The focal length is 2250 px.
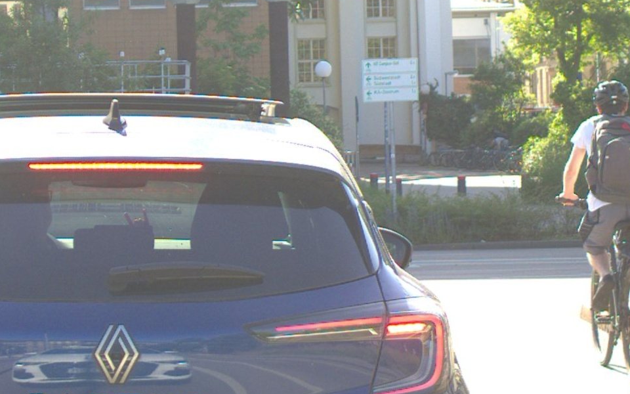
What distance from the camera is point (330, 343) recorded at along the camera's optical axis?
496cm

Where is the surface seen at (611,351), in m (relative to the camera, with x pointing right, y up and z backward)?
(1.87, -0.97, -14.35)

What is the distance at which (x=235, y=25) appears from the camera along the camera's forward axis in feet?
224

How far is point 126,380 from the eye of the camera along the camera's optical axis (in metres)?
4.74

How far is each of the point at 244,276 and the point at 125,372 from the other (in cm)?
40

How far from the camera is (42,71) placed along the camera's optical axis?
137 ft

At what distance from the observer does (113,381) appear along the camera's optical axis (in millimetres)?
4832

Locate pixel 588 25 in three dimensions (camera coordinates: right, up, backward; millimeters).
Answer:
(9268, 5773, -76717)

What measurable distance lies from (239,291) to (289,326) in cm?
14

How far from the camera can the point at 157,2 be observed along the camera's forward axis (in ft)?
260

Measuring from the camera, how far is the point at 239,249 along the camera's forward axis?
5010 mm

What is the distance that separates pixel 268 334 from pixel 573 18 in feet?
250

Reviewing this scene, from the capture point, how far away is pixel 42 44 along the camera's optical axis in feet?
134

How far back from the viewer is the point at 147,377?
4.79 meters

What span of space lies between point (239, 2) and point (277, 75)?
2.66m

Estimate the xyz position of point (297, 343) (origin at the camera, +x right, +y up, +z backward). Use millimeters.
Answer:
(-39, -318, -4928)
